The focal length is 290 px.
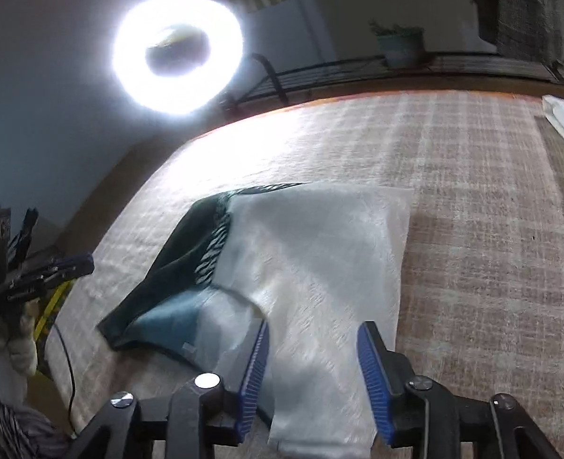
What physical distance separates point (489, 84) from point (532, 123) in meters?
0.482

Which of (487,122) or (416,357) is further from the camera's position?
(487,122)

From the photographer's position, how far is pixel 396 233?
0.695 ft

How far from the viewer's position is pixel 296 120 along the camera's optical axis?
470 mm

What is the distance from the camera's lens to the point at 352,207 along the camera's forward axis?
0.233 metres

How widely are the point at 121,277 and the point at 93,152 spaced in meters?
2.099

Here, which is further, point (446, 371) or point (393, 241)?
point (393, 241)

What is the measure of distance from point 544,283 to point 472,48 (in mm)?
1285

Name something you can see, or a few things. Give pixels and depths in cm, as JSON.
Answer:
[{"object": "metal rack", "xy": [471, 65], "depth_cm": 61.2}]

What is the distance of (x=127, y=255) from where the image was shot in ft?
1.415

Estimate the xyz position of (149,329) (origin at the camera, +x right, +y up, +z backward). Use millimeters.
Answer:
(-135, -97, -258)

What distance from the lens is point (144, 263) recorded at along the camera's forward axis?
37.7cm

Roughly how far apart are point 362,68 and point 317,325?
0.897 meters

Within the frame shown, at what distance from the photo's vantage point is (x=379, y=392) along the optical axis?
7.1cm

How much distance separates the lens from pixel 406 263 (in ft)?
0.678

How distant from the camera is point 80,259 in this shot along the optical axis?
10.80 inches

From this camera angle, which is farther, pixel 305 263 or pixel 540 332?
pixel 305 263

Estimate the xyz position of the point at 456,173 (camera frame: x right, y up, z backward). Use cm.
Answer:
(16.8, 5.8, -24.3)
